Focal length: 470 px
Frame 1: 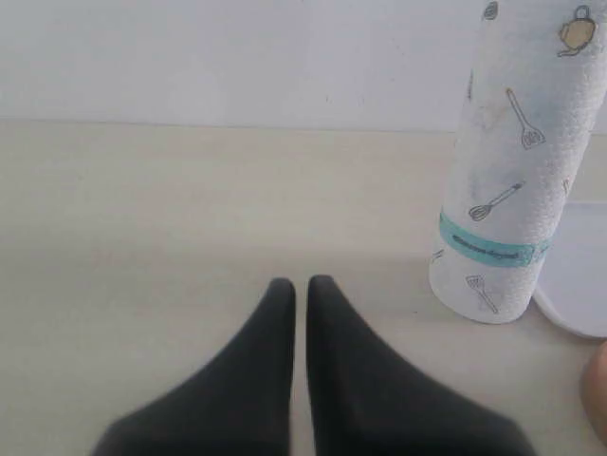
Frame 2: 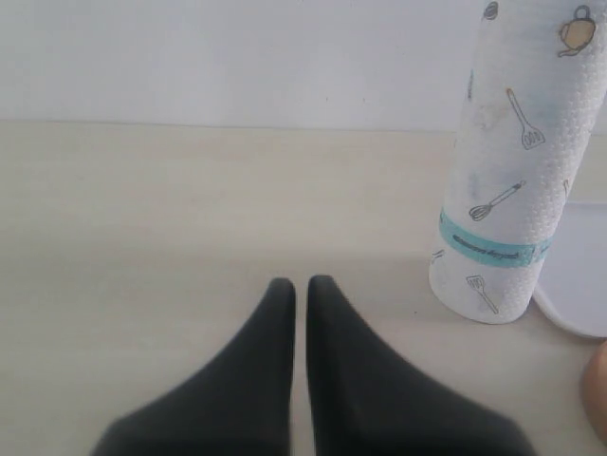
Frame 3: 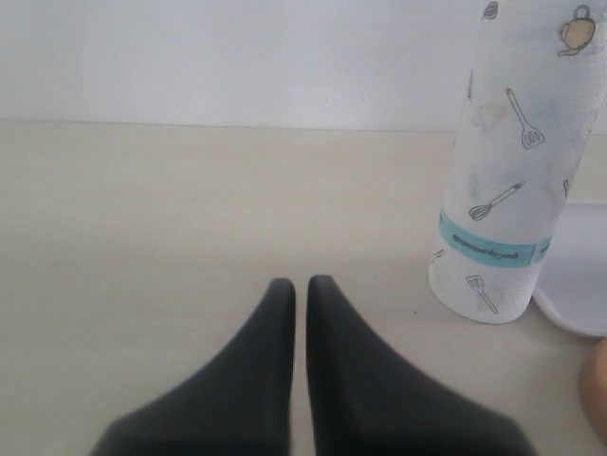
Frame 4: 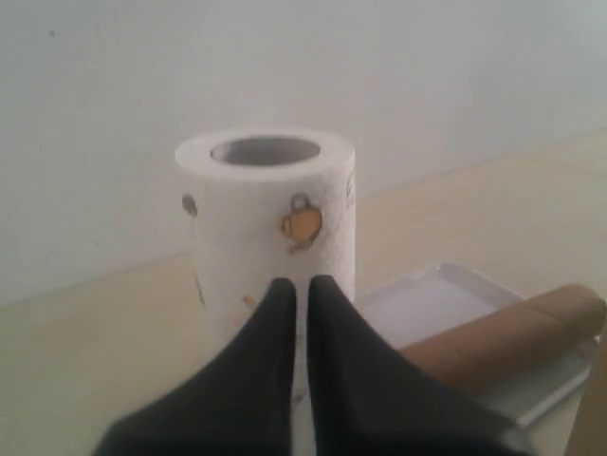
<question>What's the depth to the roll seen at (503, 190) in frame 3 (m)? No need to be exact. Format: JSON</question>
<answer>{"value_m": 0.31}</answer>
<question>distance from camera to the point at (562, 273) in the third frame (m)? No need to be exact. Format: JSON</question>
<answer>{"value_m": 0.42}</answer>
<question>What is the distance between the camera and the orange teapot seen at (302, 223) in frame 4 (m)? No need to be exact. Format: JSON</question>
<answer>{"value_m": 0.19}</answer>
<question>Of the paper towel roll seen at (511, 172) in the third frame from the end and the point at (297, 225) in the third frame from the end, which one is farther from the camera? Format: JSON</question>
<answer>{"value": "point at (297, 225) in the third frame from the end"}</answer>
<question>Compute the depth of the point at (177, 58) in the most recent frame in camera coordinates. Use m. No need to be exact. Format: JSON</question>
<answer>{"value_m": 0.51}</answer>
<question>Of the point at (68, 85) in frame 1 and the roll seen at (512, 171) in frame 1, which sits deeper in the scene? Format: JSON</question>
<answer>{"value": "point at (68, 85) in frame 1"}</answer>
